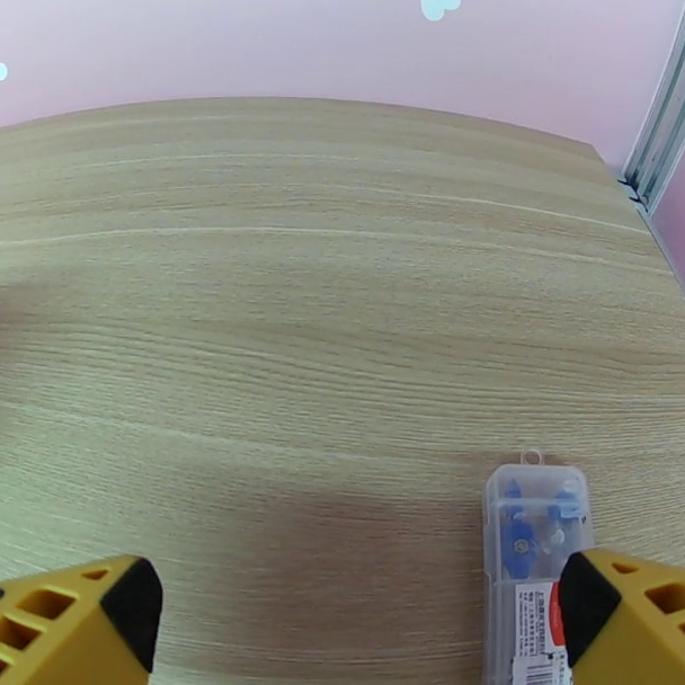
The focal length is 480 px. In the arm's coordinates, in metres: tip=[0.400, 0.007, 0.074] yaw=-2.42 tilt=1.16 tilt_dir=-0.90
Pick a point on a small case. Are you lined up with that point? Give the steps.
Small case: at (537, 522)
Going straight down, the gripper lands at: (340, 622)
Gap right in the image ≈ 0.070 m
Gap up in the image ≈ 0.029 m
Image right, in the arm's axes = (cos(yaw), sin(yaw)) = (cos(-2.42), sin(-2.42)) = (-0.751, -0.661)
Image up, in the arm's axes = (-sin(yaw), cos(yaw)) = (0.661, -0.751)
Move = gap right × image right + gap up × image up = 0.070 × (-0.751, -0.661) + 0.029 × (0.661, -0.751) = (-0.033, -0.068) m
Goal = tip + move = (0.400, 0.007) + (-0.033, -0.068) = (0.367, -0.061) m
Distance to move = √((-0.033)² + (-0.068)²) = 0.076 m
Lined up (within 0.02 m)? 0.076 ≥ 0.02, so no
